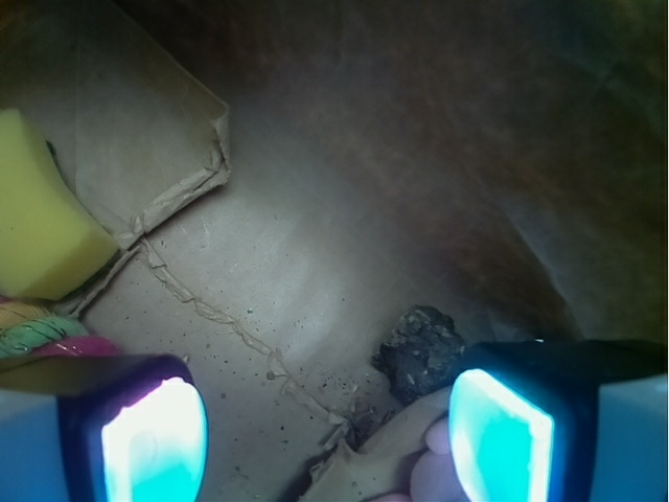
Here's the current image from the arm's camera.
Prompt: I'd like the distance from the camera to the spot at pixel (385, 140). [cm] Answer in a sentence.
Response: The depth is 12.0 centimetres.

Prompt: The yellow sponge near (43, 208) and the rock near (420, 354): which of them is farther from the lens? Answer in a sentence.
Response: My answer is the rock.

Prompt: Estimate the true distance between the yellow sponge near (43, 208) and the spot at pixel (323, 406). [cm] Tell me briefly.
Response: Straight line: 11.5 centimetres.

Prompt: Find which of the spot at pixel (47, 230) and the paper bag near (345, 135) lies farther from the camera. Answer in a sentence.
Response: I think the paper bag near (345, 135).

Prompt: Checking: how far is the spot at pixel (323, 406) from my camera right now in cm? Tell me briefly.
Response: Depth: 13.6 centimetres.

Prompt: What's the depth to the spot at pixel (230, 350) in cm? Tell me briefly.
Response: Close to 12.9 centimetres.

